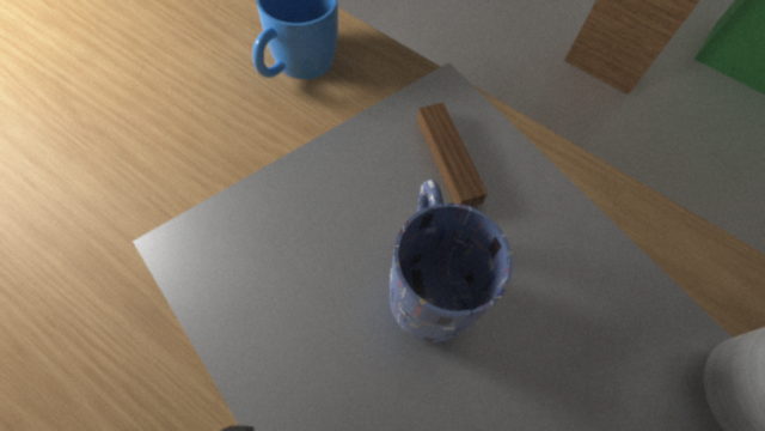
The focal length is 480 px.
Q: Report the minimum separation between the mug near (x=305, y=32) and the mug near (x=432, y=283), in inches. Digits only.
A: 7.0
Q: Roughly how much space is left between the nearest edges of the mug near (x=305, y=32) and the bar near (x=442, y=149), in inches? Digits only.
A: 4.1
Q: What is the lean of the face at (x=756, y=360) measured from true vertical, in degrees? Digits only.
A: 1
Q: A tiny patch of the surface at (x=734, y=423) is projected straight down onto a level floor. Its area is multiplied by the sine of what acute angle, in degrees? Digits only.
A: 2
